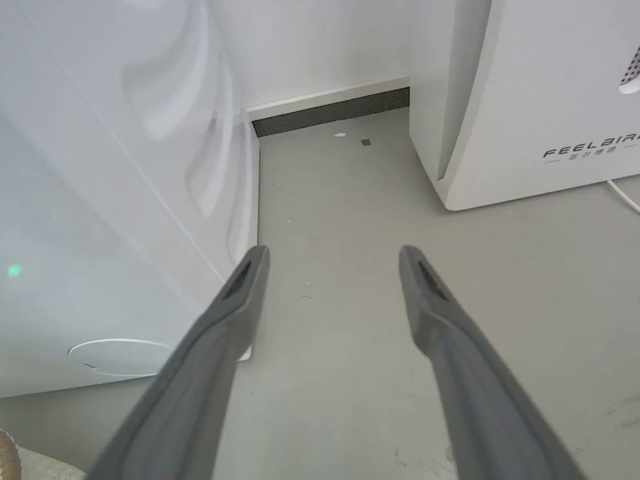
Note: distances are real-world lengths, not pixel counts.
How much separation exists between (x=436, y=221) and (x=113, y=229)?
43.0cm

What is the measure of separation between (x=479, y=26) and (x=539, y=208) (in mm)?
286

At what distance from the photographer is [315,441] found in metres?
0.350

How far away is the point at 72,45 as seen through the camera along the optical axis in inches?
7.29

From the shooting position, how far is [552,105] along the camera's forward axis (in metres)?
0.346

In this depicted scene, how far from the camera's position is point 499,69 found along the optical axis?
309 mm

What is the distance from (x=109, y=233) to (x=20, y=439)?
1.337 feet

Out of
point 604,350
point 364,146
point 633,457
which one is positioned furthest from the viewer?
point 364,146

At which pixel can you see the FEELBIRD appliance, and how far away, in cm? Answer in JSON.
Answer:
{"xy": [569, 87], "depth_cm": 32.9}

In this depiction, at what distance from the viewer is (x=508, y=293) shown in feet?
1.344

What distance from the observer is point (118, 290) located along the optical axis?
0.250m

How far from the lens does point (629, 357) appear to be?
0.338 metres

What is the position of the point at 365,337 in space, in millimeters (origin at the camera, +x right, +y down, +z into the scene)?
(57, 122, 411)

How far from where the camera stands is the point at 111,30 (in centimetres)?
23.1

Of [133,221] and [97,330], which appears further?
[97,330]

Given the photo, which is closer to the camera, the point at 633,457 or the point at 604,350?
the point at 633,457

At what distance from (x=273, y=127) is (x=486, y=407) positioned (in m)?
0.746

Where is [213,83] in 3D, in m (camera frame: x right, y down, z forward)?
(-0.152, -0.224, 0.468)

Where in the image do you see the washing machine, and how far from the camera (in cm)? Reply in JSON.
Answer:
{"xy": [36, 199], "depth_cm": 17.6}
